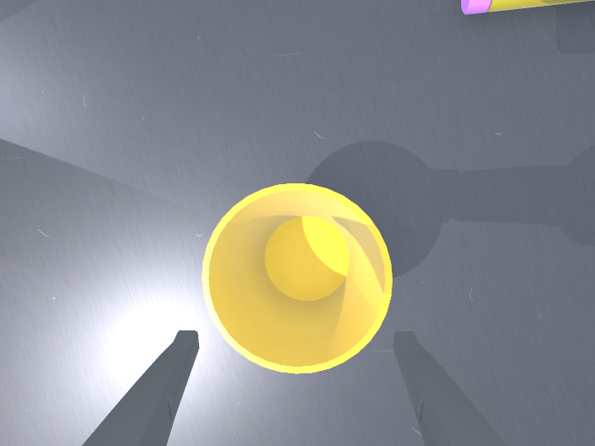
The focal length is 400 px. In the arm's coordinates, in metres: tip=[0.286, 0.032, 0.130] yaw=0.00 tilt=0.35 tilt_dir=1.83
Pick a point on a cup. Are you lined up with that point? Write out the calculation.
Cup: pixel (297, 278)
Spot straight below the gripper: (314, 278)
Error right in the image ≈ -0.011 m
Error up in the image ≈ -0.001 m
Image right, in the arm's axes = (cos(yaw), sin(yaw)) = (cos(0.00), sin(0.00)) = (1.000, 0.000)
Image up, in the arm's axes = (-sin(yaw), cos(yaw)) = (0.000, 1.000)
Move = error right × image right + error up × image up = -0.011 × (1.000, 0.000) + (-0.001) × (0.000, 1.000) = (-0.011, -0.001) m
Target = tip + move = (0.286, 0.032) + (-0.011, -0.001) = (0.275, 0.031) m
Distance to move = √((-0.011)² + (-0.001)²) = 0.011 m
Lined up (within 0.02 m)? 0.011 < 0.02, so yes
